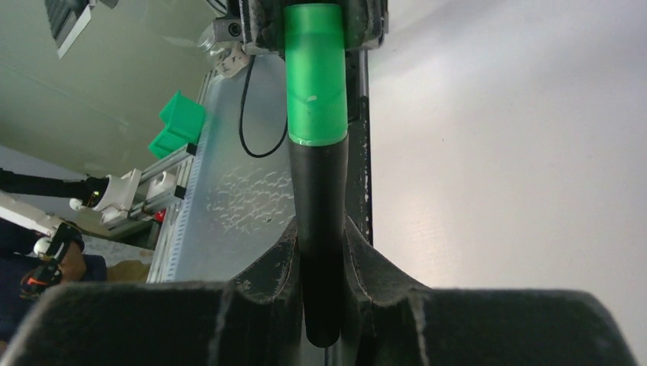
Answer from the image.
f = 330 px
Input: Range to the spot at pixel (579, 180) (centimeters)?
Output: 29.1 centimeters
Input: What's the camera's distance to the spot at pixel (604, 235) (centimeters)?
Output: 26.5 centimeters
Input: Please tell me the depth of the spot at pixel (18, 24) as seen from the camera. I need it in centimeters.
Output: 131.6 centimeters
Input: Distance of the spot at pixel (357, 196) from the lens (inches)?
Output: 17.6 inches
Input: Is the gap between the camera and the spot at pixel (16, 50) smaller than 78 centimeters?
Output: no
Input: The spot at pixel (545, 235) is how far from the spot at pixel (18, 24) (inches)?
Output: 74.5 inches
